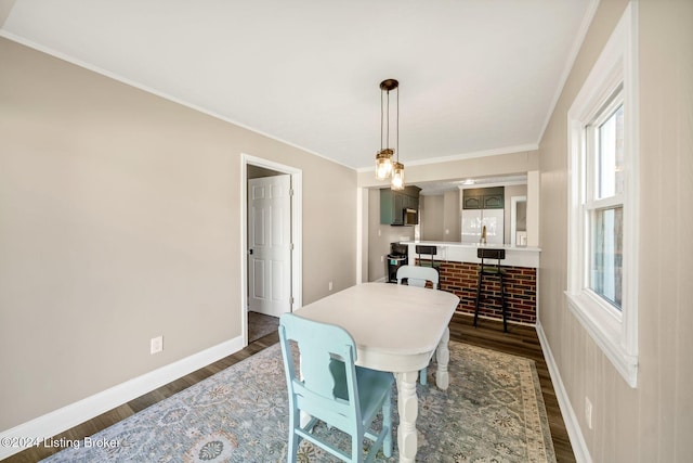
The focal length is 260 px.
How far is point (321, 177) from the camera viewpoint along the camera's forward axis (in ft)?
12.6

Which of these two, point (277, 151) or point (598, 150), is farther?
point (277, 151)

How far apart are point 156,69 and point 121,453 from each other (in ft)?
7.83

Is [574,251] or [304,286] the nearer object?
[574,251]

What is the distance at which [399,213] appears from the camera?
5.82 metres

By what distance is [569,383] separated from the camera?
5.67ft

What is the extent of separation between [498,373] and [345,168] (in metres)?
3.39

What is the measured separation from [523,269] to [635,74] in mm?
3104

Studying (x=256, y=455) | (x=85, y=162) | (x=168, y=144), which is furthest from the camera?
(x=168, y=144)

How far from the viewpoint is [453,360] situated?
2.50 meters

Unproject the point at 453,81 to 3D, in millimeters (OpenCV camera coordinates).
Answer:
(777, -1088, 1905)

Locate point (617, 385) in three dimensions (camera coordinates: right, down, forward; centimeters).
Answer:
(105, 60, 102)

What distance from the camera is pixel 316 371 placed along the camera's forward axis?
1.19 metres

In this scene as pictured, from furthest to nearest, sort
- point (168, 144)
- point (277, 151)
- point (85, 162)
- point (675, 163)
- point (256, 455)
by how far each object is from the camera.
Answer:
1. point (277, 151)
2. point (168, 144)
3. point (85, 162)
4. point (256, 455)
5. point (675, 163)

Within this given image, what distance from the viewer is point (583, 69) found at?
144cm

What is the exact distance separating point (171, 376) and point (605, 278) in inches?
121

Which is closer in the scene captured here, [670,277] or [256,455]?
[670,277]

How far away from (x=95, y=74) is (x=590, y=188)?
3.27m

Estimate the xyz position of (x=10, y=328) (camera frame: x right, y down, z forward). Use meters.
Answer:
(-1.90, 0.54, 1.48)

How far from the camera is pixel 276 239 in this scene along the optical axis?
3.58 meters

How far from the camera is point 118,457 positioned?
1458 mm

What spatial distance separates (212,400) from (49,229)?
154 cm

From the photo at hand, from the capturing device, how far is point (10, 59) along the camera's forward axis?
1.47m
